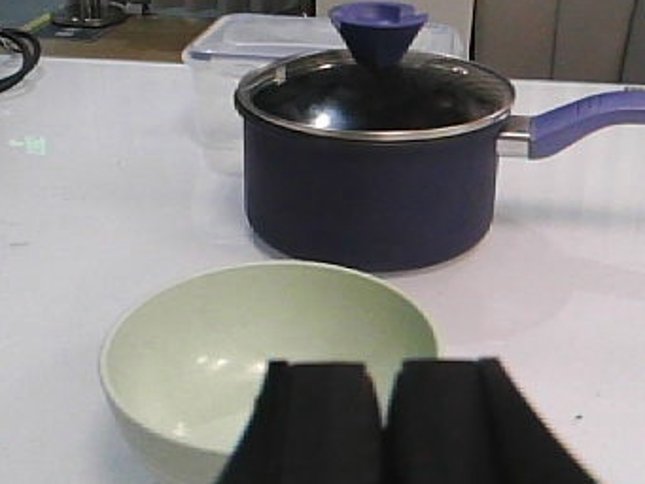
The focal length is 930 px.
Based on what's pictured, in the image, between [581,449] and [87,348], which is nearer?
[581,449]

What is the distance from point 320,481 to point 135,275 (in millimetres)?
468

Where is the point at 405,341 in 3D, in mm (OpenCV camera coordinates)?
(37, 43, 411)

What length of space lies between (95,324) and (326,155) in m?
0.151

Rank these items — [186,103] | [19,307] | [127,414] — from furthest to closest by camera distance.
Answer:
1. [186,103]
2. [19,307]
3. [127,414]

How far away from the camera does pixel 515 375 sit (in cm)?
45.9

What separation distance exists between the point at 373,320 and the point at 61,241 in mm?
244

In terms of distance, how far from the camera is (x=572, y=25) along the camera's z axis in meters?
1.578

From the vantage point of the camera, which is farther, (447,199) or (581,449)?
(447,199)

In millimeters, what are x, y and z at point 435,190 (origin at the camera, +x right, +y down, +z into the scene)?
(65, -30, 528)

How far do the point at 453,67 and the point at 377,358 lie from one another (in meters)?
0.247

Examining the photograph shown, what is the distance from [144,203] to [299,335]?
0.228 metres

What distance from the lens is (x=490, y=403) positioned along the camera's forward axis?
105 millimetres

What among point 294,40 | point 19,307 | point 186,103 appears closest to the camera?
point 19,307

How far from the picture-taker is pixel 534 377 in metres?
0.457

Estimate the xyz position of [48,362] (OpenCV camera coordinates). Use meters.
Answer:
(-0.134, 0.058, 0.470)

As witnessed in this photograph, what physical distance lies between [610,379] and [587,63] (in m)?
1.242

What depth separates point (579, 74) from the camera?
1.605 metres

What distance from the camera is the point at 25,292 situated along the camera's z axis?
0.528 meters

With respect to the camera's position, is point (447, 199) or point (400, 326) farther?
point (447, 199)

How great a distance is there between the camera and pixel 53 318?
50.5 centimetres

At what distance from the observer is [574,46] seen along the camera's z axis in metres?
1.590

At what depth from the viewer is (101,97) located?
2.755 feet
